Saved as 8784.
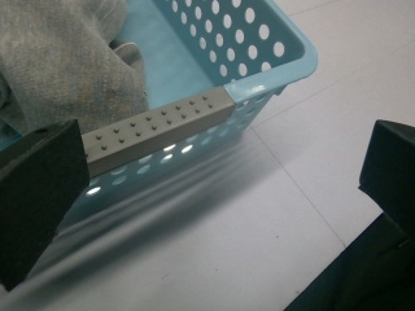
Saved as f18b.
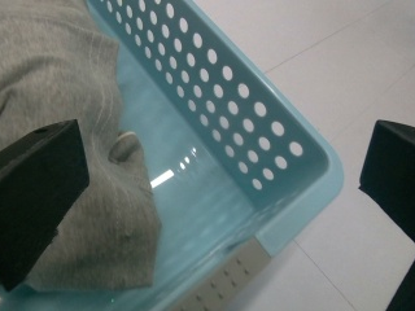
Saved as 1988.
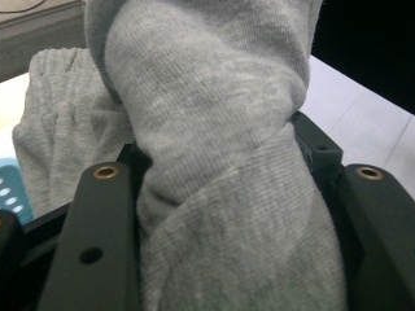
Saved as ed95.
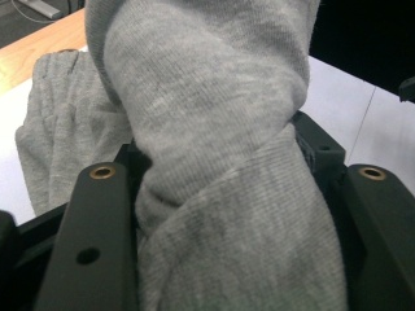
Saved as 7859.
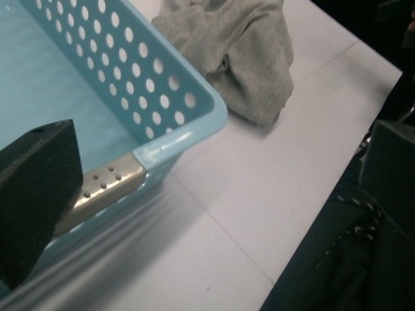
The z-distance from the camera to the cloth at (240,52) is 10.4 inches.
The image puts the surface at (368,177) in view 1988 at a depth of 3.0 inches.
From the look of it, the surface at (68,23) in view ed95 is 17.5 inches from the camera.
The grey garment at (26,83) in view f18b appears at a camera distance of 4.5 inches.
